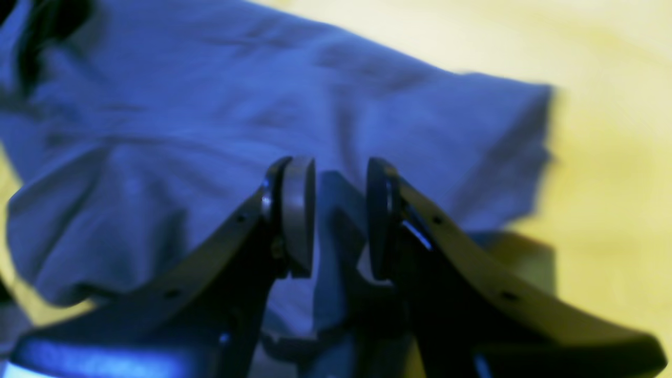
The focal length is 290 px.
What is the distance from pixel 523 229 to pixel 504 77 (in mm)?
74

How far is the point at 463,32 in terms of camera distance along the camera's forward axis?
14.8 cm

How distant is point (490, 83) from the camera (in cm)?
14.2

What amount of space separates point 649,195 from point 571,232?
1.34 inches

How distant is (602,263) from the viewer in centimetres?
12.4

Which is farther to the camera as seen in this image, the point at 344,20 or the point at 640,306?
the point at 344,20

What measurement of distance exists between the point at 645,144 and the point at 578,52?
0.05 meters

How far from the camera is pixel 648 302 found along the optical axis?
118 mm

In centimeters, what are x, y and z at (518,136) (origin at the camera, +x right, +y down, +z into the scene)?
(8.6, -2.5, 13.6)

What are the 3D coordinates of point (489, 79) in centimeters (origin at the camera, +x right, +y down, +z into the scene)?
(7.6, -5.5, 14.2)

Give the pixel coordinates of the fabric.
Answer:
(210,105)

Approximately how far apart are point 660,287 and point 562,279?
0.04 m

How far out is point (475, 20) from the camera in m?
0.15

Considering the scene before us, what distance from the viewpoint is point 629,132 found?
126 millimetres

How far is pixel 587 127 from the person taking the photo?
0.427 ft

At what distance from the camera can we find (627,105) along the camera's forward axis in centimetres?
12.7
